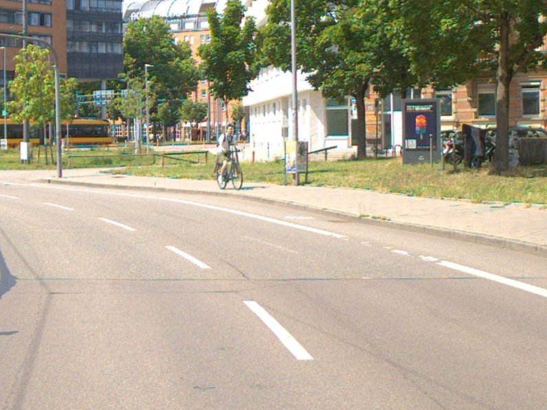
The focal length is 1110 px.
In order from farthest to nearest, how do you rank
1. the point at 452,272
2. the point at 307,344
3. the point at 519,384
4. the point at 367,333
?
1. the point at 452,272
2. the point at 367,333
3. the point at 307,344
4. the point at 519,384

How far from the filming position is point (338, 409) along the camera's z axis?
6.74m

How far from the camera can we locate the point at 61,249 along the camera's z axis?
55.3ft

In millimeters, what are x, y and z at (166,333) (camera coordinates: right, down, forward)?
(-898, 1025, 9337)

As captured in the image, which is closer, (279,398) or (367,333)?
(279,398)

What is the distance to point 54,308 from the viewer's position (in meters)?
10.7

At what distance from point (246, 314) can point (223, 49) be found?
3006 cm

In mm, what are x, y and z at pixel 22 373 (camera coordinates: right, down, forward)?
(-1730, 1111, 7623)

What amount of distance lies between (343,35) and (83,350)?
3560cm

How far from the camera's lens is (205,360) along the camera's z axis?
27.1 ft

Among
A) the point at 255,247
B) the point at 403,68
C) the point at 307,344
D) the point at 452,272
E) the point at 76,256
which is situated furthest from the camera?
the point at 403,68

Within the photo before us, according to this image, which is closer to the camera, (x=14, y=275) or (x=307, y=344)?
(x=307, y=344)

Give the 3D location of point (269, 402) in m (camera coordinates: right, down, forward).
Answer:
(-0.03, 1.14, 6.86)

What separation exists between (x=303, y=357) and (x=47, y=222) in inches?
567

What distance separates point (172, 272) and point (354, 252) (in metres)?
3.71

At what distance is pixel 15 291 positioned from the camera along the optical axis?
1181 cm

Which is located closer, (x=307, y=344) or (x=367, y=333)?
(x=307, y=344)

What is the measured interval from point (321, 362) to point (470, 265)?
7.26 metres

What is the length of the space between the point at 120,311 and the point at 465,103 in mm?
55990

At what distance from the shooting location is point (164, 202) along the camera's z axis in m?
29.6

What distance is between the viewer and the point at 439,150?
41511 mm

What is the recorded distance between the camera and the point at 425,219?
2181 cm

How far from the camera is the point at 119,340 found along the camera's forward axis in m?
9.00
